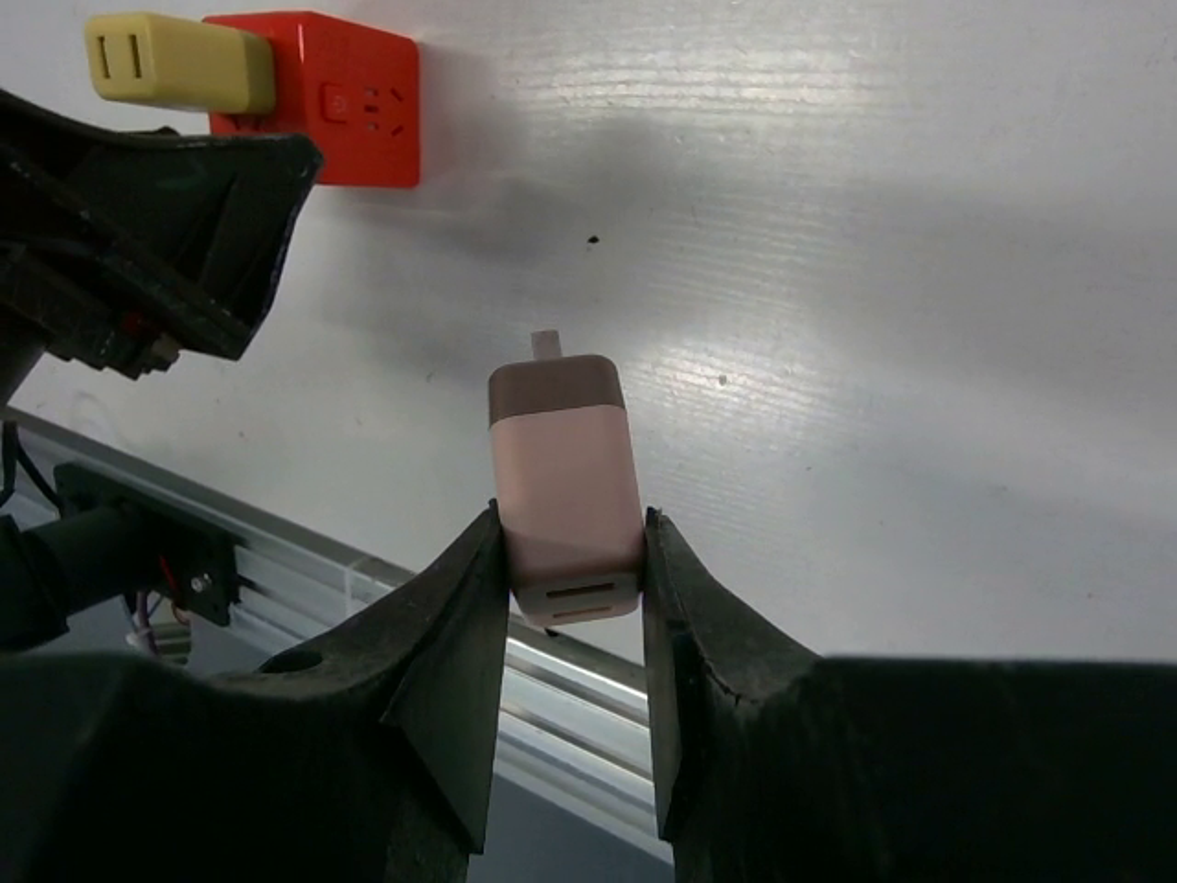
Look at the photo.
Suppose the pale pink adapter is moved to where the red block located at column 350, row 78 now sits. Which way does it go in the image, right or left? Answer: Left
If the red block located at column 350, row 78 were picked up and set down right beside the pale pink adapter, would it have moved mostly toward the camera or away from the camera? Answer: Toward the camera
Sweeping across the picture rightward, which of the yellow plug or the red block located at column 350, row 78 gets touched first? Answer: The yellow plug
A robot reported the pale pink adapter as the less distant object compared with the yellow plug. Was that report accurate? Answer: Yes
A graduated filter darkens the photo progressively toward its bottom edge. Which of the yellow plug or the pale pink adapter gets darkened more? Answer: The pale pink adapter
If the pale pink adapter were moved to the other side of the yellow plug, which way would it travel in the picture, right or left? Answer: Left
